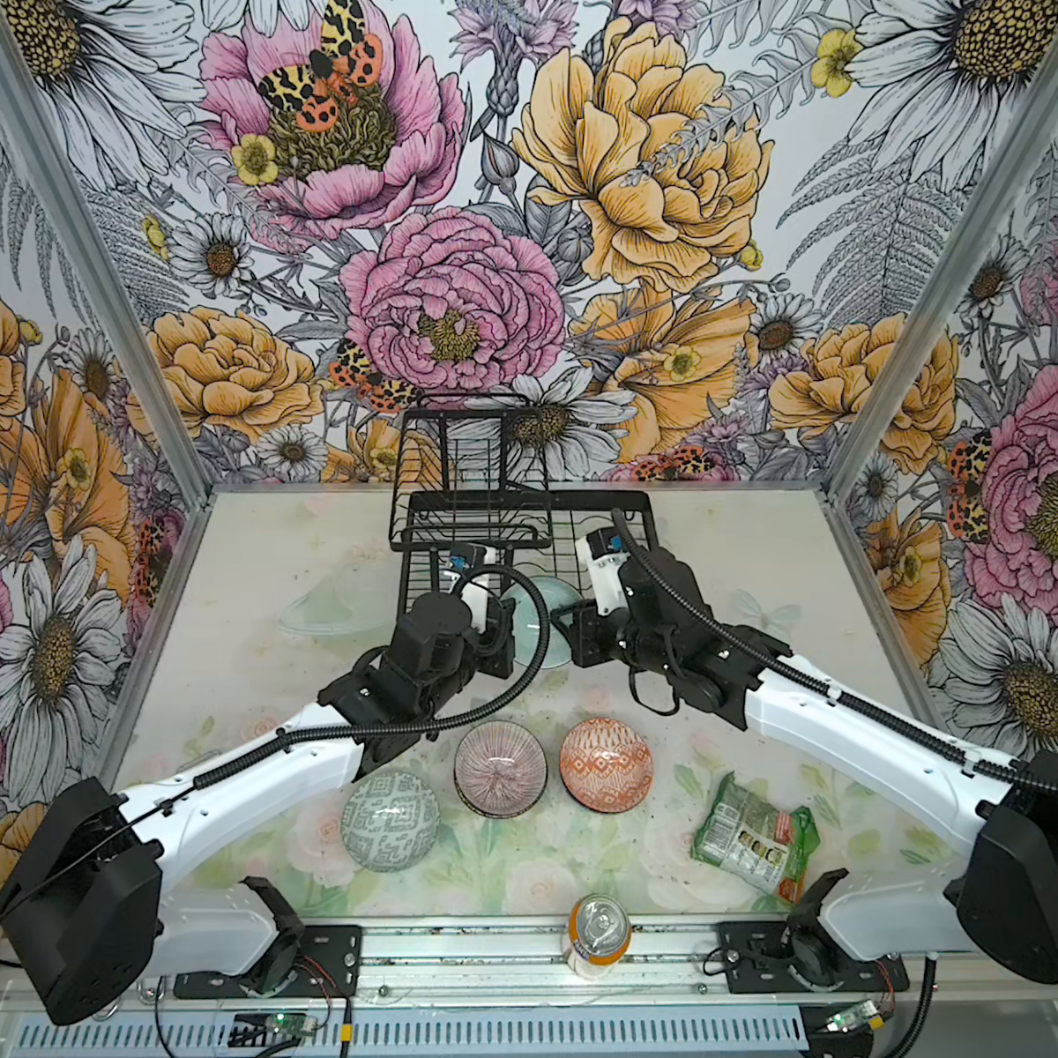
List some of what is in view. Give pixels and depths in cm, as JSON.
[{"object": "green snack packet", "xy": [771, 847], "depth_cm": 80.1}]
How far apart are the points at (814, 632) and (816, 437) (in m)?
0.377
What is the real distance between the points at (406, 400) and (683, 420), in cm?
48.2
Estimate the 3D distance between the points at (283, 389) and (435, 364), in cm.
26.0
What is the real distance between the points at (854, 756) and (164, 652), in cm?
92.6
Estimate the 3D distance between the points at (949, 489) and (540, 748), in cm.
71.0
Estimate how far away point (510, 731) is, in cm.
85.8
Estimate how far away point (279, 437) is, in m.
1.197
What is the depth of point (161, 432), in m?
1.139
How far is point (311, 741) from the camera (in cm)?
54.0
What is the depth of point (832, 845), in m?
0.839
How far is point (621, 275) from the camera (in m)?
0.973
